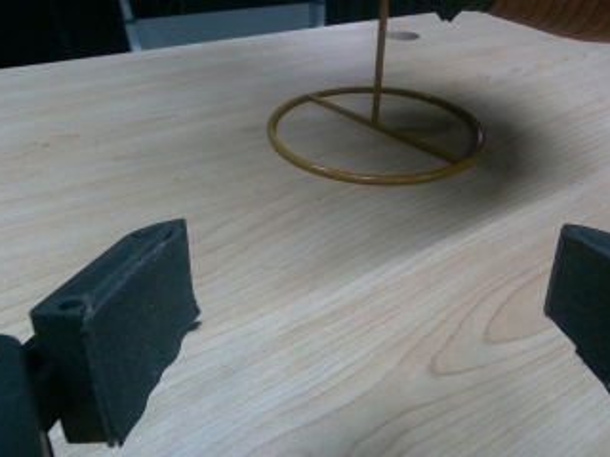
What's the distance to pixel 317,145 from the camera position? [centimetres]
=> Pixel 317,145 sits about 29 cm away.
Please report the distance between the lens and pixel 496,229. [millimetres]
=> The camera is 212 mm from pixel 496,229.
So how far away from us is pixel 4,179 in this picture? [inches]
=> The camera is 11 in from pixel 4,179.
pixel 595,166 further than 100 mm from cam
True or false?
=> true
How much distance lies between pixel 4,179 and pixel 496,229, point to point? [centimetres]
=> Looks like 29 cm.
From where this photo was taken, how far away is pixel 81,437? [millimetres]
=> 67 mm, roughly.
